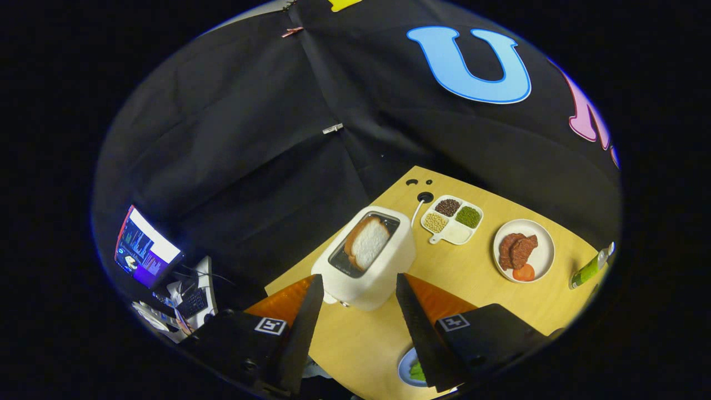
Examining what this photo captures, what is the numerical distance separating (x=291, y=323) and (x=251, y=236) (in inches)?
33.64

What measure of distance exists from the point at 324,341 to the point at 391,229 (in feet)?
1.209

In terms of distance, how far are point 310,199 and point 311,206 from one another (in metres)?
0.045

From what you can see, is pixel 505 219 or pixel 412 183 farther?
pixel 412 183

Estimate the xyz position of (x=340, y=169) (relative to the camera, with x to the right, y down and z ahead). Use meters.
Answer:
(-0.099, -0.222, 0.904)

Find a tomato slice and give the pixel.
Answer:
(524, 273)

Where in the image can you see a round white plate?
(524,251)

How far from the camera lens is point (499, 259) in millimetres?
334

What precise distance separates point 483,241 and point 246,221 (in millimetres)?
917

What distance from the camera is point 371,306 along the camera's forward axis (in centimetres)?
33.0

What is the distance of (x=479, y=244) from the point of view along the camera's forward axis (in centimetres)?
40.1

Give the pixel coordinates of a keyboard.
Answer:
[191, 303]

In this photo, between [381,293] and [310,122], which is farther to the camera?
[310,122]

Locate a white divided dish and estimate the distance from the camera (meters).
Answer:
[455, 219], 0.472 meters

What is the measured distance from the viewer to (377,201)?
667mm

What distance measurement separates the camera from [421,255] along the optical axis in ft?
1.461

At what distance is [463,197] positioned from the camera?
1.775 feet

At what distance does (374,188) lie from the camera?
101.7 cm

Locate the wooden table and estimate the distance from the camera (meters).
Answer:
(472, 272), 0.355 meters

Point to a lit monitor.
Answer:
(145,248)

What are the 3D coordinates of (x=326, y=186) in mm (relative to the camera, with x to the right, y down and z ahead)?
(-167, -119, 895)

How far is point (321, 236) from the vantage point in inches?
38.68

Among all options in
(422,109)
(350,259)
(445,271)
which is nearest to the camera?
(350,259)
